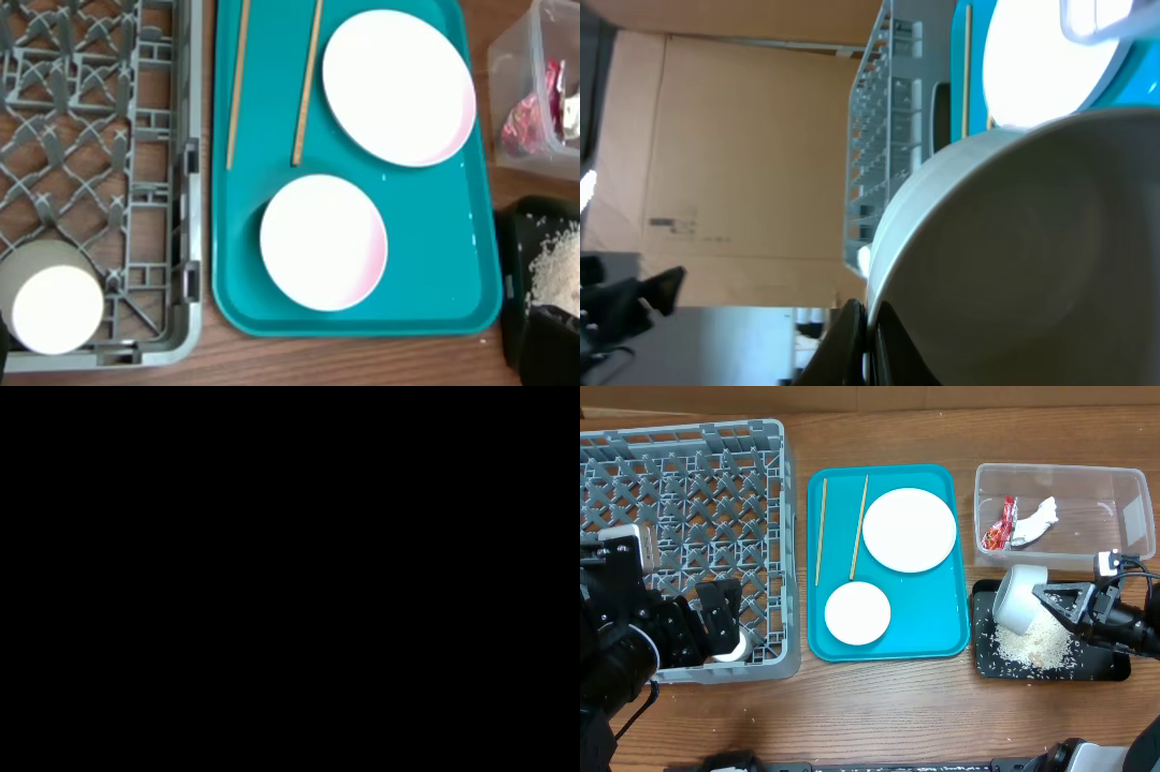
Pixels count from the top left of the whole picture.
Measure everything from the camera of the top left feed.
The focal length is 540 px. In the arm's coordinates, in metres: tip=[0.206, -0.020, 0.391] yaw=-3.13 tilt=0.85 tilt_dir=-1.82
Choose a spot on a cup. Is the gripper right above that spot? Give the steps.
Cup: pixel (53, 309)
Spot straight below the gripper: (127, 333)
Offset right in the image ≈ -0.053 m
Offset up in the image ≈ 0.014 m
Image right, in the arm's axes = (cos(yaw), sin(yaw)) = (cos(-3.13), sin(-3.13)) = (-1.000, -0.012)
Image up, in the arm's axes = (-sin(yaw), cos(yaw)) = (0.012, -1.000)
Move = offset right × image right + offset up × image up = -0.053 × (-1.000, -0.012) + 0.014 × (0.012, -1.000) = (0.053, -0.013) m
Target = tip + move = (0.206, -0.020) + (0.053, -0.013) = (0.259, -0.033) m
Distance to move = √(0.053² + (-0.013)²) = 0.055 m
Lined up (within 0.02 m)? 0.055 ≥ 0.02, so no
